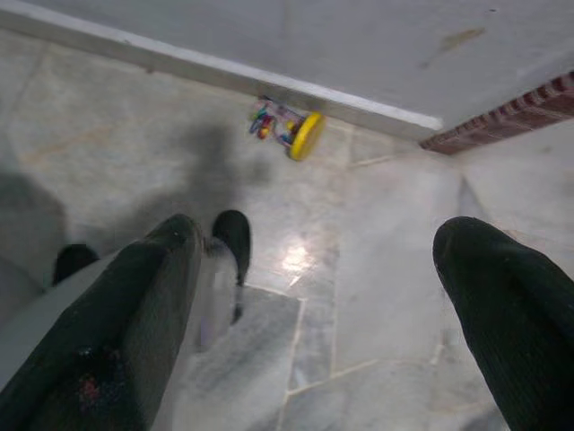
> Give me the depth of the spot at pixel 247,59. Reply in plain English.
The distance between the lens and the spot at pixel 247,59 is 0.53 m.
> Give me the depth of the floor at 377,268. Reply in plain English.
The distance between the lens and the floor at 377,268 is 0.66 m.
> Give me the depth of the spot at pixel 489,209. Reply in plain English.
The distance between the lens and the spot at pixel 489,209 is 0.67 m.
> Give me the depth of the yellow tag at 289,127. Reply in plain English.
The distance between the lens and the yellow tag at 289,127 is 0.64 m.
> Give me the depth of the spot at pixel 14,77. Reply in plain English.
The distance between the lens and the spot at pixel 14,77 is 0.62 m.
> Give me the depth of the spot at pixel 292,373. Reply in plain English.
The distance between the lens and the spot at pixel 292,373 is 0.65 m.
